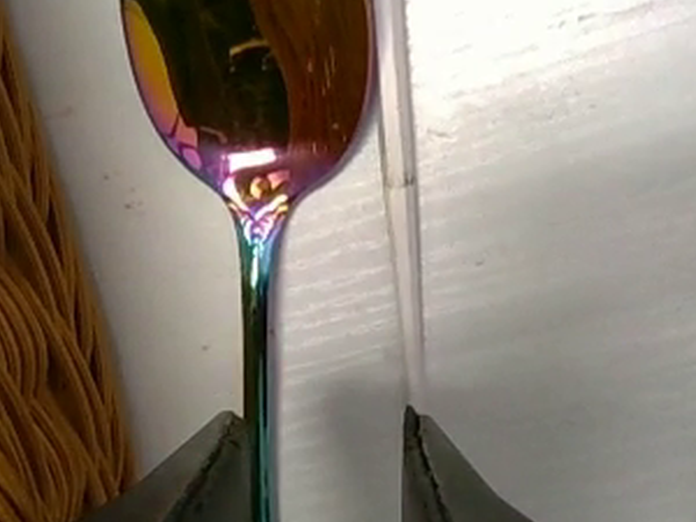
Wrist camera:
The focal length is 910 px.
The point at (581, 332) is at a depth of 0.169 m.
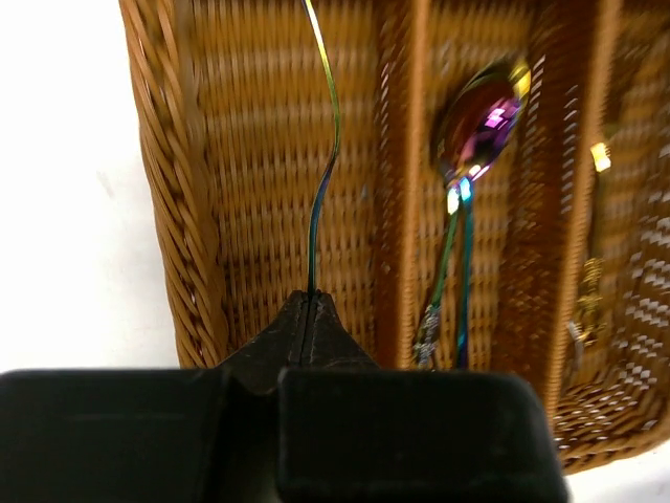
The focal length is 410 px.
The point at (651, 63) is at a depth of 0.233 m.
